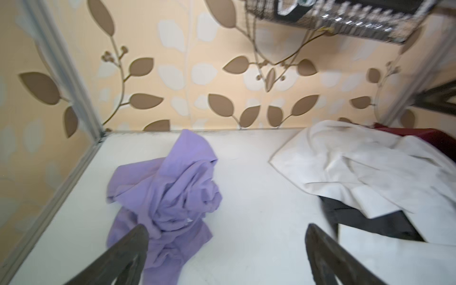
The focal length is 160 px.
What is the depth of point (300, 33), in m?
0.47
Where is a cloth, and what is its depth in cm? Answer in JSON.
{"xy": [165, 190], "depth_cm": 30.2}
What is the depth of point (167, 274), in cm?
26.4
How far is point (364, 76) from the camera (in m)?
0.58
